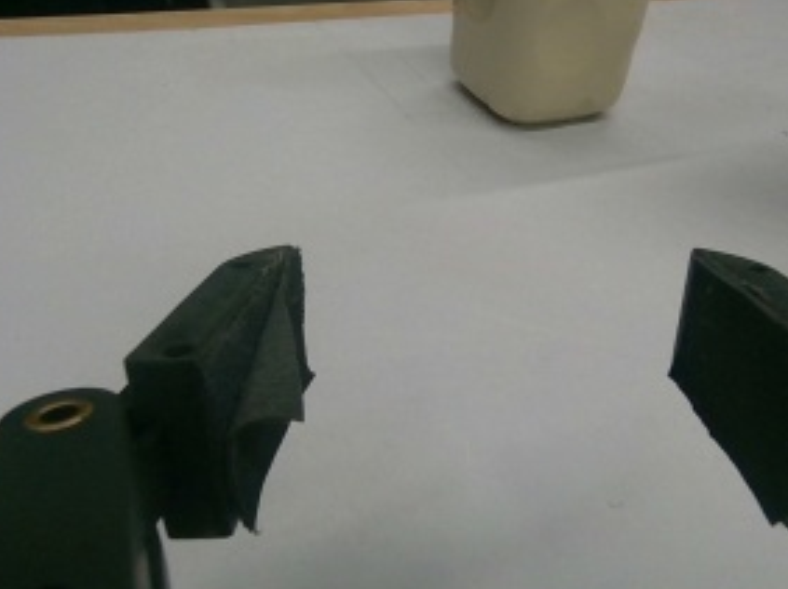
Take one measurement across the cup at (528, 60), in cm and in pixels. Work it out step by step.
True size ~ 9.6 cm
Endpoints: (451, 60), (630, 60)
Size in the image = 630 - 451 = 179 px
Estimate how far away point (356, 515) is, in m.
0.153
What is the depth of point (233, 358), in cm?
8.1
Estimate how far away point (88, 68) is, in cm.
32.5
